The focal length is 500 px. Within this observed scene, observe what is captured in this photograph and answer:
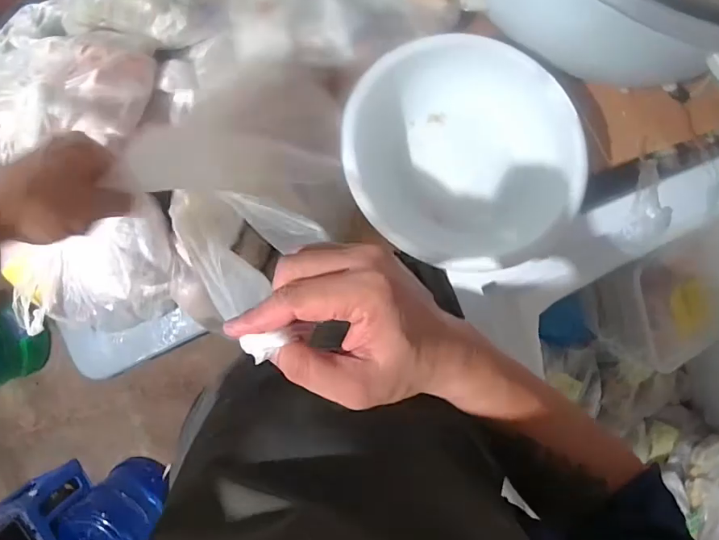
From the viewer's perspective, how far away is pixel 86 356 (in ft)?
2.115

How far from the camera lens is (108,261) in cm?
53.2

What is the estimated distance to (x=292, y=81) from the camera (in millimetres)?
542

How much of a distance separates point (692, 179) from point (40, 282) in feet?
2.831

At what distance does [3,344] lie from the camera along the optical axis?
4.126 ft

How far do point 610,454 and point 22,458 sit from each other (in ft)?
6.339

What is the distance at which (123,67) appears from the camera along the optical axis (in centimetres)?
48.7

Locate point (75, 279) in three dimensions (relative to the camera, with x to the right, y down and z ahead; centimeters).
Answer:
(-34.5, 0.3, 54.2)

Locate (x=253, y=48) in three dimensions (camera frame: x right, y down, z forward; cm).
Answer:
(-11.9, -27.3, 55.5)

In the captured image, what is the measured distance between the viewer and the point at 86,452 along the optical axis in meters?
1.442

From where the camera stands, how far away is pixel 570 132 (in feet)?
1.677

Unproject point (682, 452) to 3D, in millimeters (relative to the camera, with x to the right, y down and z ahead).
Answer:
(786, 390, 944)

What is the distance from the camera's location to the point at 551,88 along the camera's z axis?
51.5 cm

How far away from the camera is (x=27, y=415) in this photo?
143.4 centimetres

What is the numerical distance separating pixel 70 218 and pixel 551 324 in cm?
91.8
